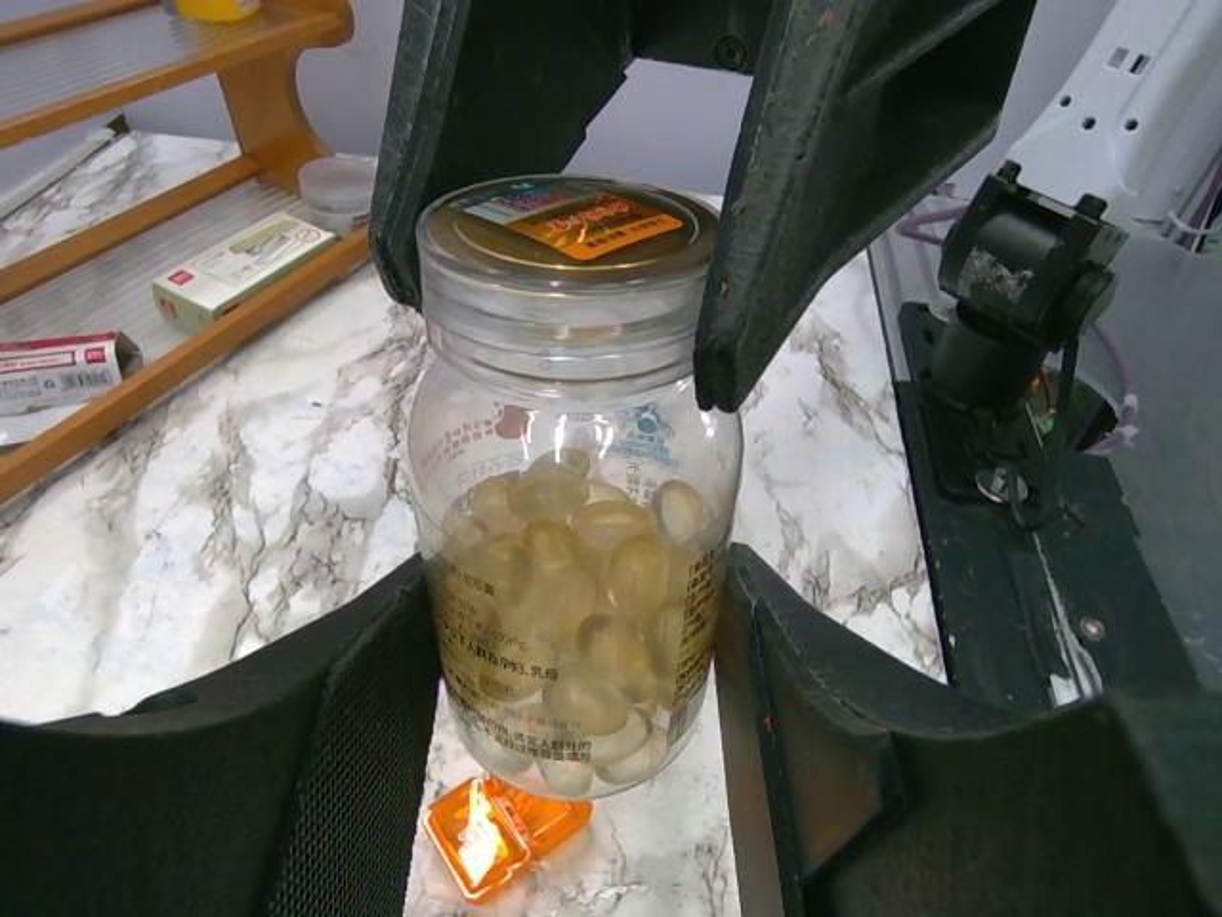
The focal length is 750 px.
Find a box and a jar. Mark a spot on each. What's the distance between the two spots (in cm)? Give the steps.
Box: at (205, 287), depth ~ 48.2 cm
Jar: at (575, 482), depth ~ 9.4 cm
Difference in the image plane ~ 28.9 cm
Depth difference = 48.2 - 9.4 = 38.8 cm
Total distance = sqrt(difference in the image plane**2 + depth difference**2) = sqrt(28.9**2 + 38.8**2) = 48.4 cm
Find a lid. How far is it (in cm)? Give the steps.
Position in the image: (562, 277)
Opposite edges: (422, 282), (701, 282)
Size in the image = 701 - 422 = 279 px
Physical size ~ 3.2 cm
Depth = focal length * physical size / size in the image = 750 * 3.2 / 279 = 8.6 cm
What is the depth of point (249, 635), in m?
0.356
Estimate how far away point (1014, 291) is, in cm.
40.7
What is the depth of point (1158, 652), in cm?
37.5
